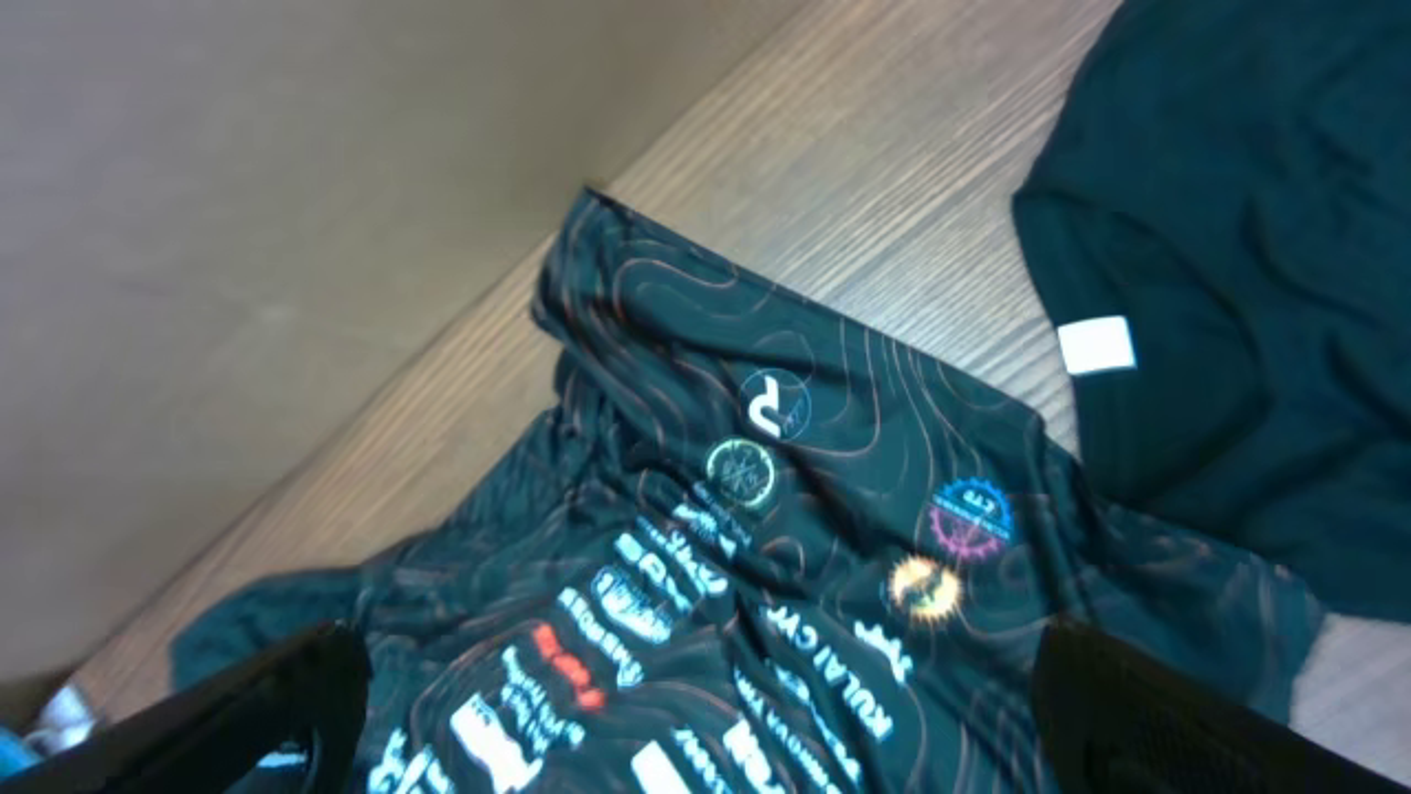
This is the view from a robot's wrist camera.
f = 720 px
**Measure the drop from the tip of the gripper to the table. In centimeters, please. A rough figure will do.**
approx. 34 cm

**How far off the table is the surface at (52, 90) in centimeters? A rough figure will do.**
approx. 28 cm

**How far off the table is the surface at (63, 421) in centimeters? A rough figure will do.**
approx. 19 cm

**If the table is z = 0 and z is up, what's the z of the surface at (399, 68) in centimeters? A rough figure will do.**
approx. 18 cm

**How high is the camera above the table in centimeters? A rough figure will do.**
approx. 43 cm

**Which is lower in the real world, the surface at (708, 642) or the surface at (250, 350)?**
the surface at (708, 642)

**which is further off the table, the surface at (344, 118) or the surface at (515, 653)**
the surface at (344, 118)

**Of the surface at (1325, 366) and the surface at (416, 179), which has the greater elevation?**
the surface at (416, 179)

